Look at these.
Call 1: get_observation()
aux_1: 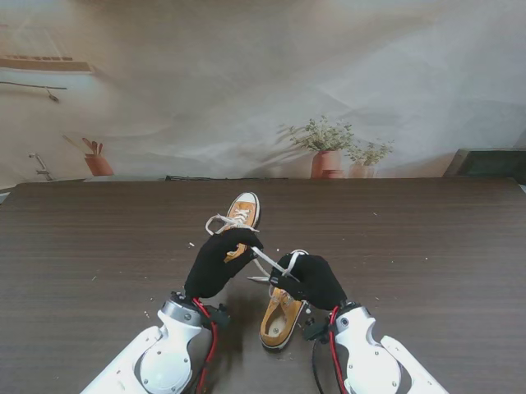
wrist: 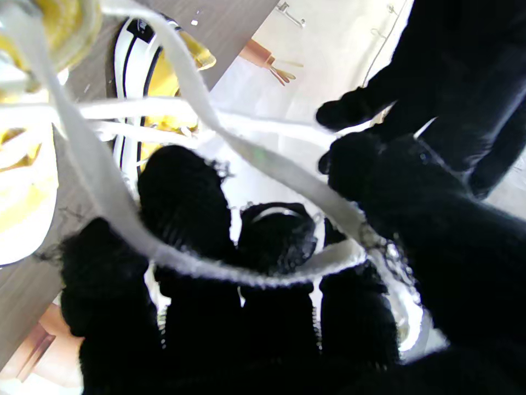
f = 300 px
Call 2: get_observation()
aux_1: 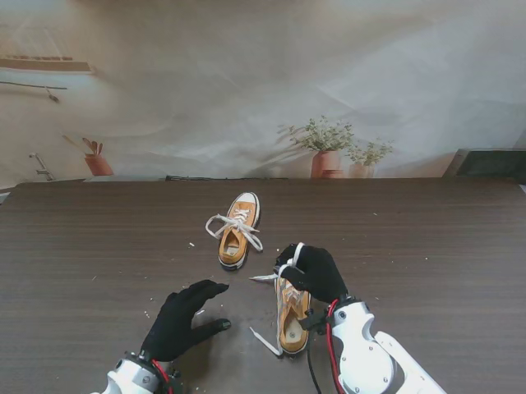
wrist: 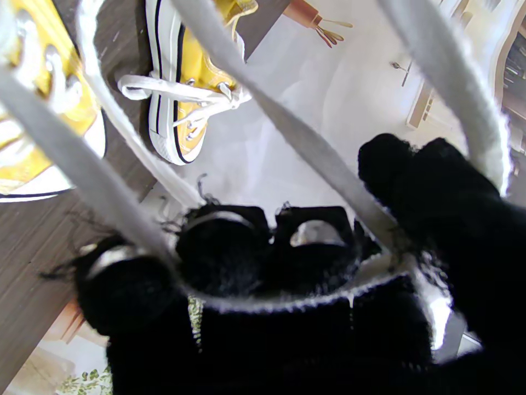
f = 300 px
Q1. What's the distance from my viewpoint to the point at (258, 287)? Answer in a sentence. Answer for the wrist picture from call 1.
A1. The camera is separated from the point at (258, 287) by 8.8cm.

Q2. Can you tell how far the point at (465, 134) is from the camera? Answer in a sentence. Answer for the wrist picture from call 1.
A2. The estimated depth of the point at (465, 134) from the camera is 13.9cm.

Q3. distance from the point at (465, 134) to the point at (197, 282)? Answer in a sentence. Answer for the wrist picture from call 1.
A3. The actual distance between the point at (465, 134) and the point at (197, 282) is close to 13.3cm.

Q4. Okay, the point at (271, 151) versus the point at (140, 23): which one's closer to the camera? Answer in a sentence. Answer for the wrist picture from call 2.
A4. Looking at the point at (271, 151) and the point at (140, 23), the camera sits closer to the point at (140, 23).

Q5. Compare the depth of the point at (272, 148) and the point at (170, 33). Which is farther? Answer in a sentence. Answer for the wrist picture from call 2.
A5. Of the pair the point at (272, 148) and the point at (170, 33), the one farther out is the point at (272, 148).

